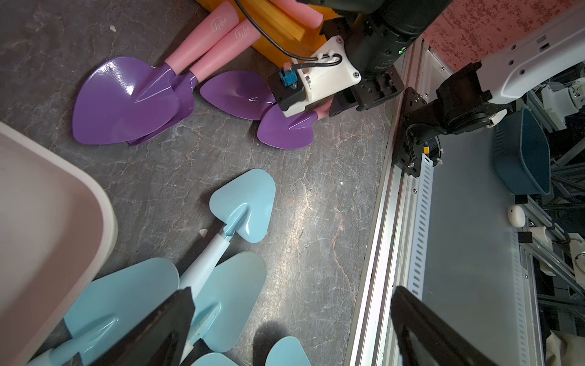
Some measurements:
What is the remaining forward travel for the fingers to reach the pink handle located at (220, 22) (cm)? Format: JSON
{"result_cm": 23.2}
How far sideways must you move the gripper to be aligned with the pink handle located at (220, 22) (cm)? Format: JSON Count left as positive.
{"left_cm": 8.2}
